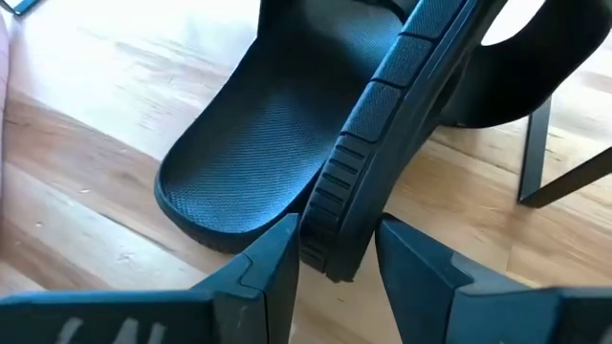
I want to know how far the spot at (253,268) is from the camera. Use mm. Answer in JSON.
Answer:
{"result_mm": 66}
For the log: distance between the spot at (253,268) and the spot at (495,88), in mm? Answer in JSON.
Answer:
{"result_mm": 168}
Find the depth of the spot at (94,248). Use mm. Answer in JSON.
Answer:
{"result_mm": 169}
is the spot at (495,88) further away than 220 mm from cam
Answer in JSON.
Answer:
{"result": false}
